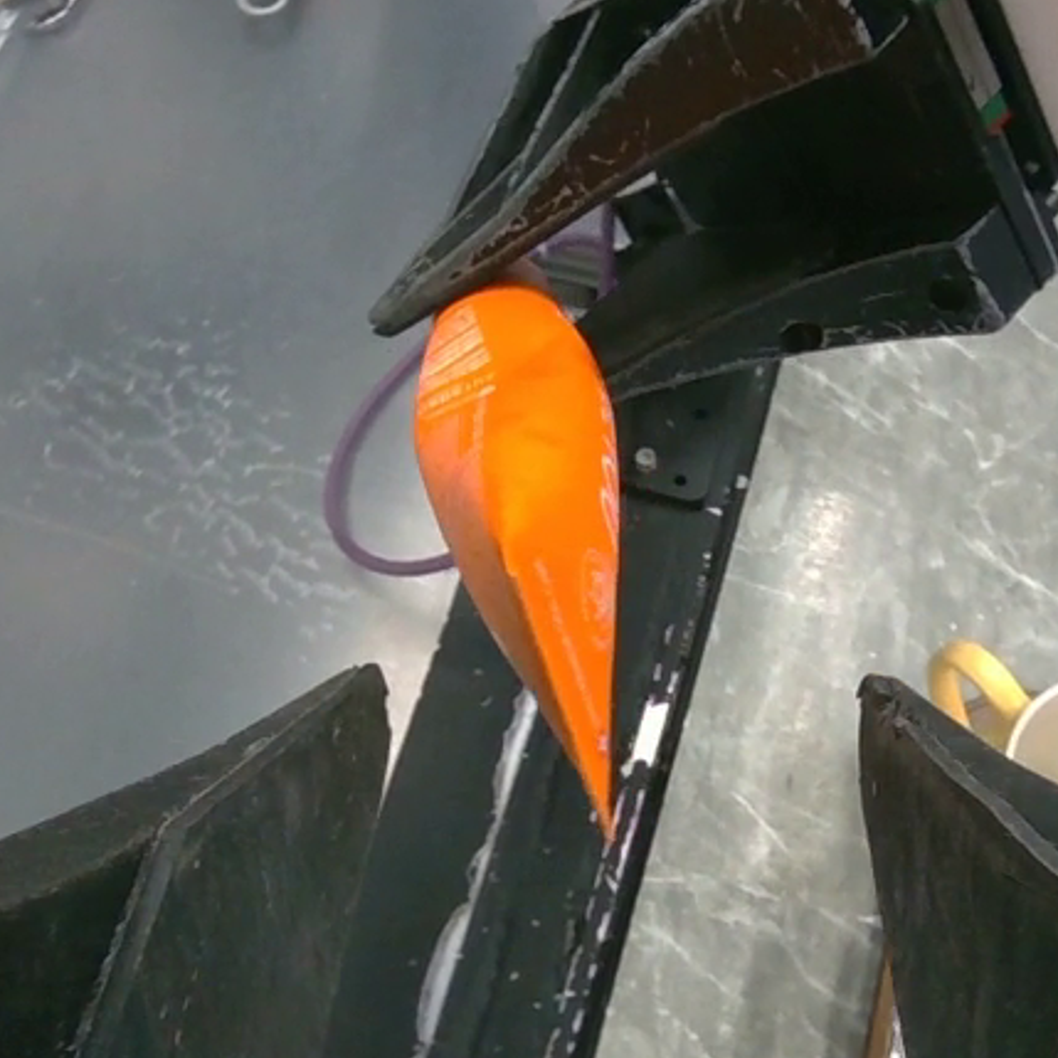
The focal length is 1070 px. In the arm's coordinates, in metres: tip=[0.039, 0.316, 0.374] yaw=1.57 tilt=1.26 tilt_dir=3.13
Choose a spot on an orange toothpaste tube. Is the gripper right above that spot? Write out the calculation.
Orange toothpaste tube: pixel (516, 413)
Going straight down, the gripper lands at: (614, 701)
Offset right in the image ≈ -0.017 m
Offset up in the image ≈ 0.053 m
Image right, in the arm's axes = (cos(yaw), sin(yaw)) = (cos(1.57), sin(1.57)) = (0.001, 1.000)
Image up, in the arm's axes = (-sin(yaw), cos(yaw)) = (-1.000, 0.001)
Move = offset right × image right + offset up × image up = -0.017 × (0.001, 1.000) + 0.053 × (-1.000, 0.001) = (-0.053, -0.017) m
Goal = tip + move = (0.039, 0.316) + (-0.053, -0.017) = (-0.014, 0.299) m
Length of the move = √((-0.053)² + (-0.017)²) = 0.056 m
Lined up (within 0.02 m)? 0.056 ≥ 0.02, so no
